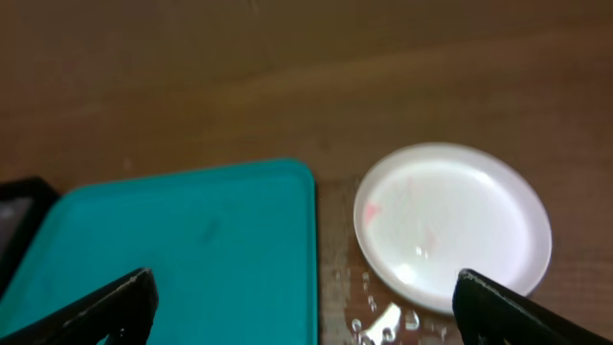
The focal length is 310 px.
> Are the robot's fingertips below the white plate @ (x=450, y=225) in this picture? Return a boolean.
True
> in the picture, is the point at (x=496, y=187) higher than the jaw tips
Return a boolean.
True
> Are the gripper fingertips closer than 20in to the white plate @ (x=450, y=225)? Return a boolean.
True
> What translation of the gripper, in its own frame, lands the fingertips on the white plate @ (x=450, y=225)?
Right 6.2in, down 4.8in, forward 8.3in
